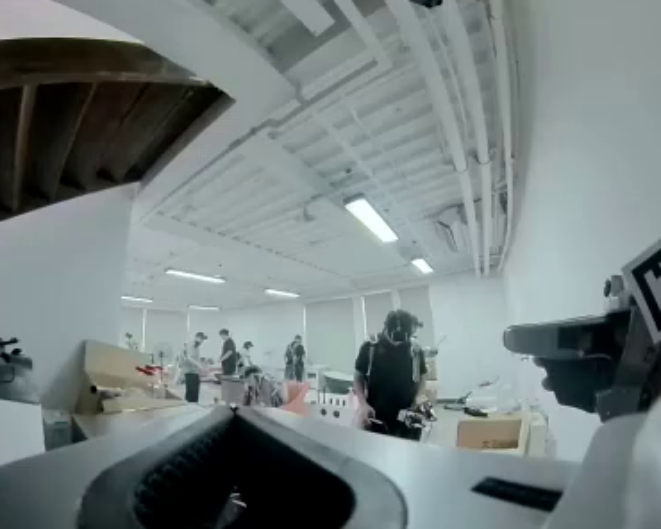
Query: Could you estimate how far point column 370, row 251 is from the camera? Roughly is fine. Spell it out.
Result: four hundred sixty-seven centimetres
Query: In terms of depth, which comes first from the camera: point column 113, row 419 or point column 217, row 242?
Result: point column 113, row 419
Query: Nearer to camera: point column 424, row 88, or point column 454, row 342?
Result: point column 424, row 88
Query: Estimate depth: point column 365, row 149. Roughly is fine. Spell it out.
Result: two hundred sixteen centimetres
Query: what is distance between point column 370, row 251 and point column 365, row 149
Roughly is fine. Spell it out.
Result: two hundred sixty-two centimetres
